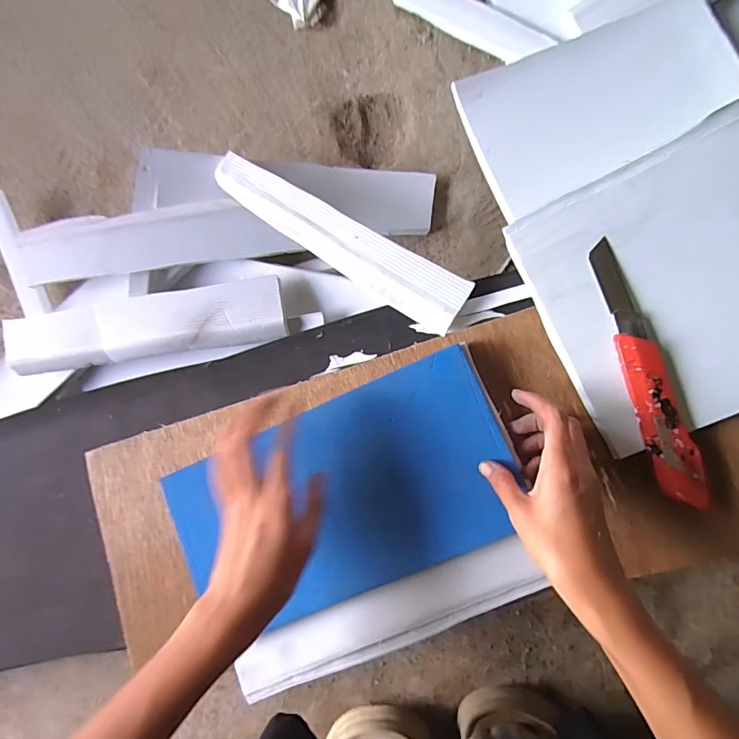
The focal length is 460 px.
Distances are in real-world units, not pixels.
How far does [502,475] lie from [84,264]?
448mm

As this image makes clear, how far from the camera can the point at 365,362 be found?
0.413 meters

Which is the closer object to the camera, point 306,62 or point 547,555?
point 547,555

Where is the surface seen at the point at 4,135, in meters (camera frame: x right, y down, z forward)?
(-0.452, -0.289, 0.568)

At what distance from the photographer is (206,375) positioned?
1.460 feet

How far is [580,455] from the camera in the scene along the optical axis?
0.314 metres

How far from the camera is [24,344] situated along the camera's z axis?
0.473 m

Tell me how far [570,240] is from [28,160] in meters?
0.630

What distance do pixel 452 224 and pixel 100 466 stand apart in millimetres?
425

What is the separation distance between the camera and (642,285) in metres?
0.359

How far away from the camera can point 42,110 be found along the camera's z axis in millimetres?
558

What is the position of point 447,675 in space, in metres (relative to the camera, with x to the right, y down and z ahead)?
(0.077, 0.304, 0.456)

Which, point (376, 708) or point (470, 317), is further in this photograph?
point (376, 708)

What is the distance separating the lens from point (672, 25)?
0.381m

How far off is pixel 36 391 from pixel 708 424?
634 millimetres

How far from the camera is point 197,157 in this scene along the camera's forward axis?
470 mm

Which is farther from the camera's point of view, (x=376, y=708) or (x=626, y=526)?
(x=376, y=708)

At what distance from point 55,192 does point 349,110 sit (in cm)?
37.5

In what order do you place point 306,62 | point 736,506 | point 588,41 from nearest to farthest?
point 736,506, point 588,41, point 306,62

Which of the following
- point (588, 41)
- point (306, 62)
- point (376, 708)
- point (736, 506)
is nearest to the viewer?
point (736, 506)

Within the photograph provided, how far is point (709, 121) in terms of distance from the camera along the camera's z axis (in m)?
0.352

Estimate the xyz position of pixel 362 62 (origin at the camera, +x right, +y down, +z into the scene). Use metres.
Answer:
(-0.007, -0.339, 0.507)

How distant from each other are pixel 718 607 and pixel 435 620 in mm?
267
